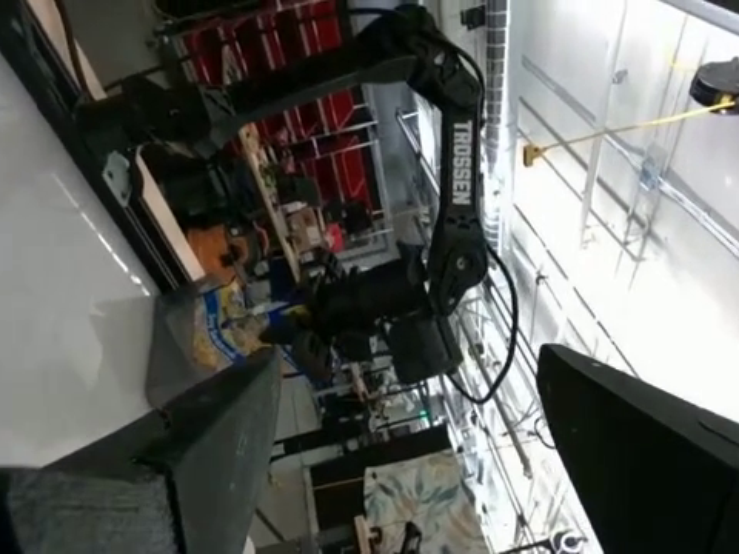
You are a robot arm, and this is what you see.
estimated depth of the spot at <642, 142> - 306.3 cm.
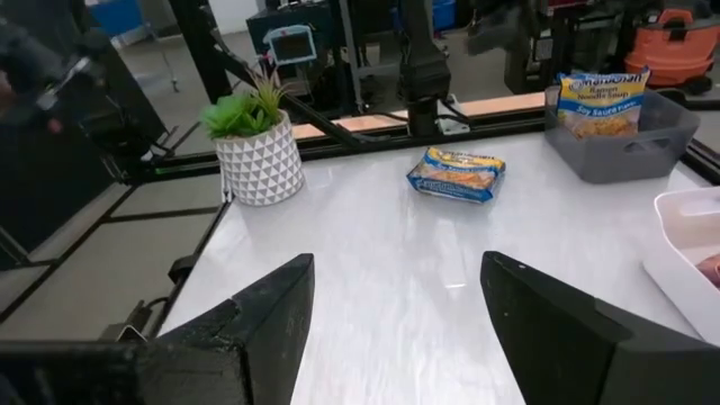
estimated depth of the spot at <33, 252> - 212.3 cm.
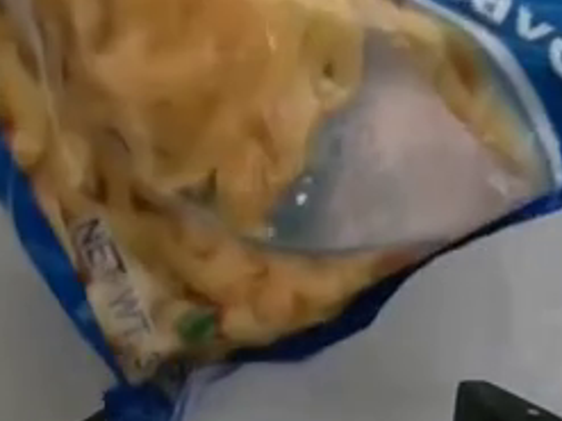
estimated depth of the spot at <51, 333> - 10.3 cm.
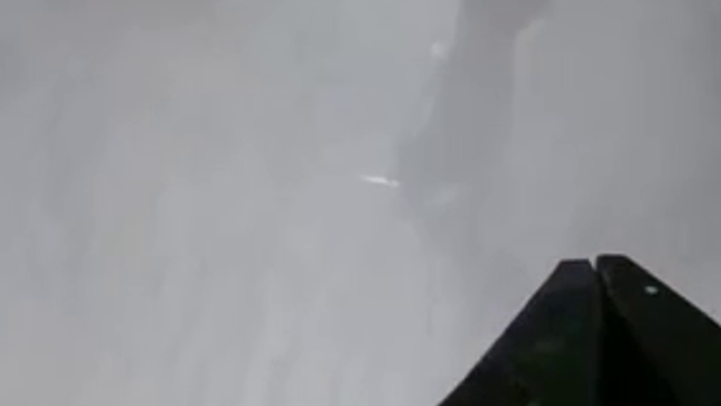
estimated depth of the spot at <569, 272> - 9.8 cm.
